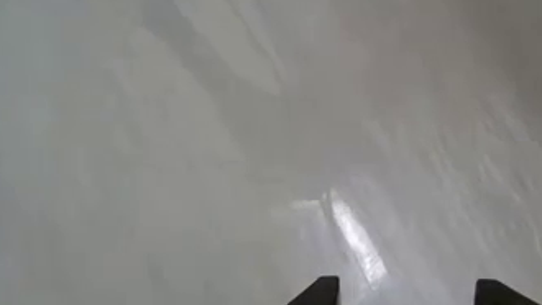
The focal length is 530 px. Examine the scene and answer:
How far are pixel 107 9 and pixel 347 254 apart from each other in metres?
0.14

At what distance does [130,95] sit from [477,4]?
6.21 inches

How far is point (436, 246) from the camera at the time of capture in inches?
7.81

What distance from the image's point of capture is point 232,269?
0.633ft

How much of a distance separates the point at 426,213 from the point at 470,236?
20mm

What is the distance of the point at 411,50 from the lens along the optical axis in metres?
0.23

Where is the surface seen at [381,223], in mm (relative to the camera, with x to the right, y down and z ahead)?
(43, 28, 201)

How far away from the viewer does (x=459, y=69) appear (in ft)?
0.75

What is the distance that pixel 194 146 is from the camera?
0.21m

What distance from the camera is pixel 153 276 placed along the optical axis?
0.630 feet

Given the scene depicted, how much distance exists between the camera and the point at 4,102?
218mm

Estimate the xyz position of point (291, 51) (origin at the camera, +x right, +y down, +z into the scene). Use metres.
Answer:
(0.010, -0.042, 0.228)

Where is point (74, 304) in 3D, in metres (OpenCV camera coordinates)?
(-0.066, 0.052, 0.189)

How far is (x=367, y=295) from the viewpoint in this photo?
0.19 metres

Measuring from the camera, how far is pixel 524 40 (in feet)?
0.78

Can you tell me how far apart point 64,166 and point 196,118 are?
1.97 inches

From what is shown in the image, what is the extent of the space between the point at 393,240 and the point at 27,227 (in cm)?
13.2

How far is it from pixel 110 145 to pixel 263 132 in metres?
0.06
